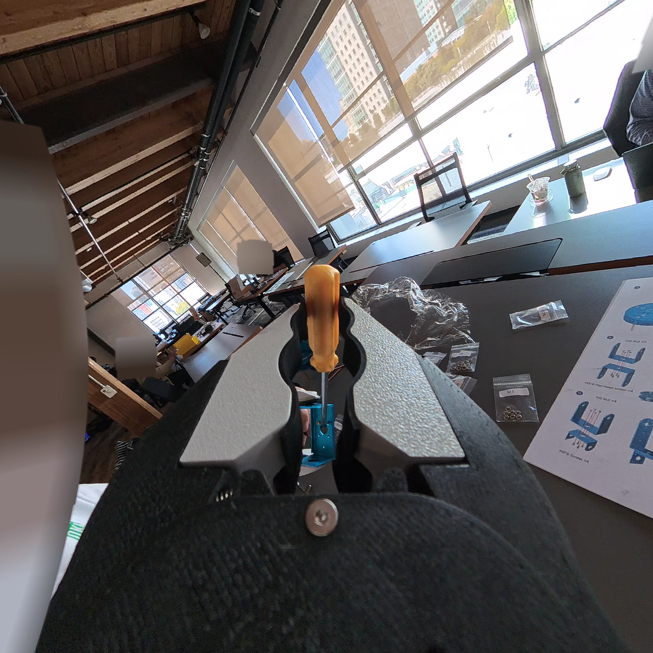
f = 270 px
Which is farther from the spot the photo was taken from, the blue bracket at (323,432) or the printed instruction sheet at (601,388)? printed instruction sheet
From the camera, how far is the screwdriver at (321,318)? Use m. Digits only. 0.14
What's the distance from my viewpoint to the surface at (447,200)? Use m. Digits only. 2.50
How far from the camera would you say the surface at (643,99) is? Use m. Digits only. 1.32
